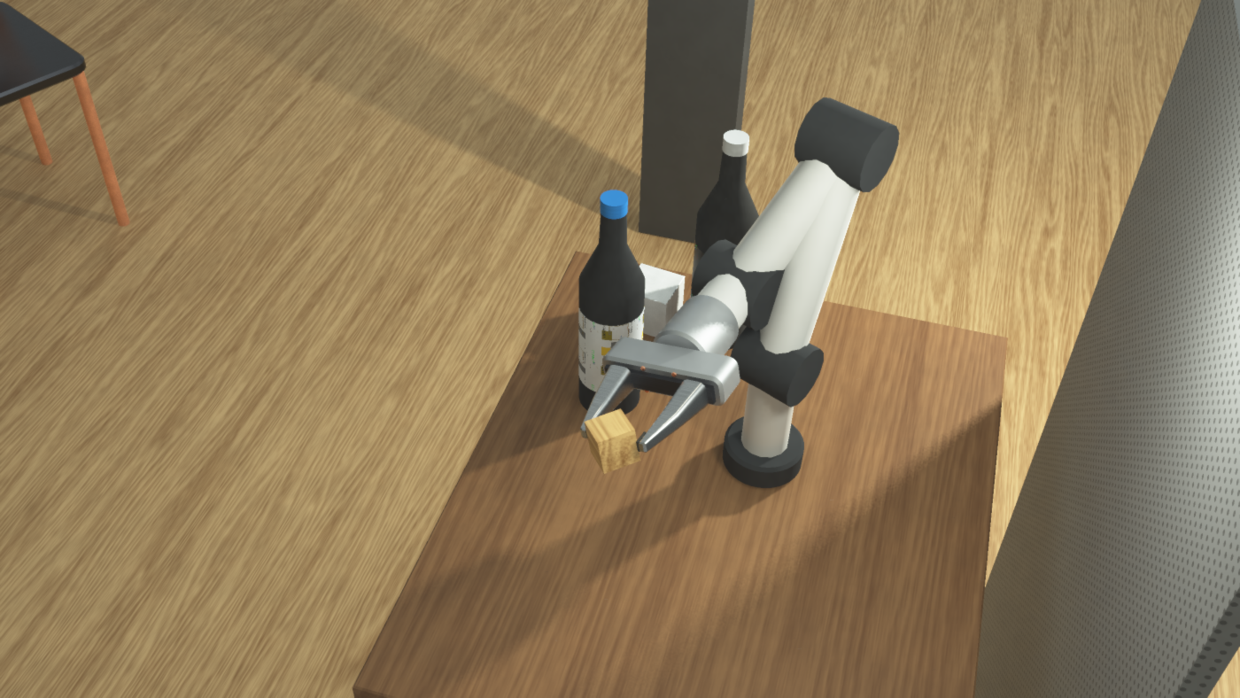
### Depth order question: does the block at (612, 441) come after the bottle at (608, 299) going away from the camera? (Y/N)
N

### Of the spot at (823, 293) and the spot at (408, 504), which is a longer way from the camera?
the spot at (408, 504)

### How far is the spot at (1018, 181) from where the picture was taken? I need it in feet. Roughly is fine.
11ft

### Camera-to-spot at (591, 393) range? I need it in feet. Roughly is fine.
5ft

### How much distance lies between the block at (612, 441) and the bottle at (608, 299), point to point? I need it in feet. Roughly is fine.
1ft

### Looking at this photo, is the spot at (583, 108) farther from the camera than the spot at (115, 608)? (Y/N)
Y

